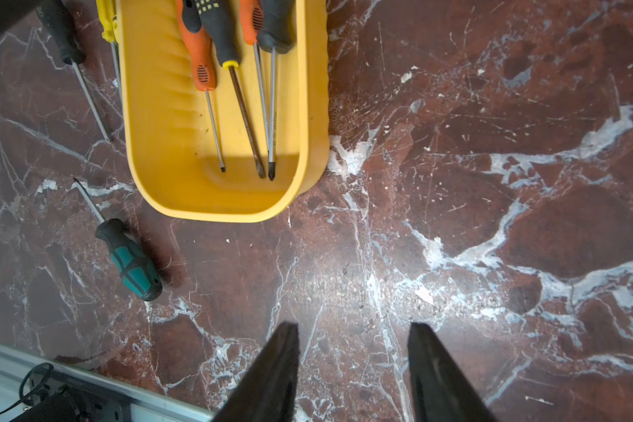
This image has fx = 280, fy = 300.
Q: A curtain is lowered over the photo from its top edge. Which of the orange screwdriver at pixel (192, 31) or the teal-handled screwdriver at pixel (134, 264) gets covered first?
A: the orange screwdriver
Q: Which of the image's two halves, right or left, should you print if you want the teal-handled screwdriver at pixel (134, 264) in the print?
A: left
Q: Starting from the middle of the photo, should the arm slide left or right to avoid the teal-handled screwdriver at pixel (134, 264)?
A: right
